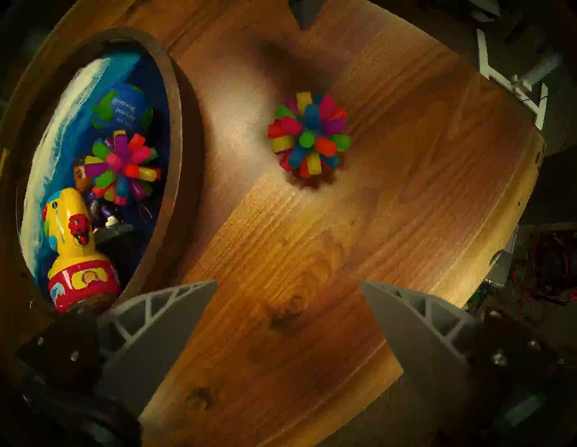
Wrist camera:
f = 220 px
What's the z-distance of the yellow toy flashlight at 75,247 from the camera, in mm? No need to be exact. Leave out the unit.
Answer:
179
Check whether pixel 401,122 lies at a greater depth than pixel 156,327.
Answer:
Yes.
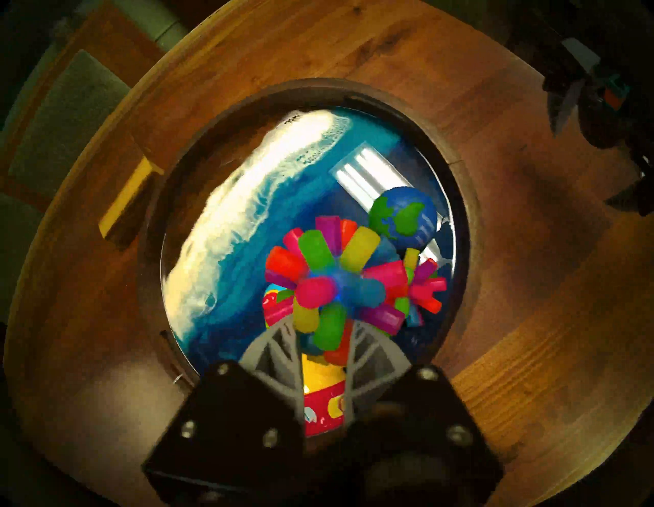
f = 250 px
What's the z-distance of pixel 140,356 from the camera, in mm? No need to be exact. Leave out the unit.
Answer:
359
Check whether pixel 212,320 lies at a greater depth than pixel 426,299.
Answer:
Yes.
